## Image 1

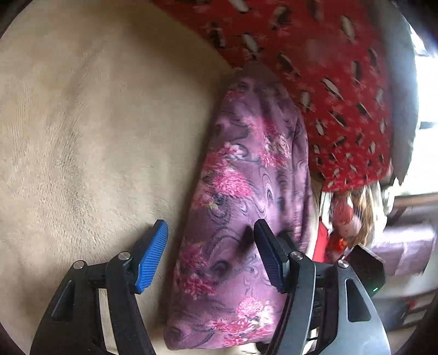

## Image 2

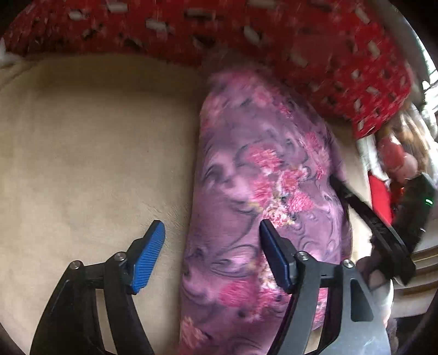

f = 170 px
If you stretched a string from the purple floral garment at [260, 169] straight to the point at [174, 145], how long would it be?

approx. 8.1 cm

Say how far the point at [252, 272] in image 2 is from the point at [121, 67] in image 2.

approx. 26.1 cm

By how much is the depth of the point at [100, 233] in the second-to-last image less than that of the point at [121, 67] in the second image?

7.5 cm

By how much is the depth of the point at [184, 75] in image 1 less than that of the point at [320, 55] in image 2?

2.7 cm

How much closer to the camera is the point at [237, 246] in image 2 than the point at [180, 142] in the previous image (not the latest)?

3.8 cm

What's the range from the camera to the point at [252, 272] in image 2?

approx. 9.5 cm

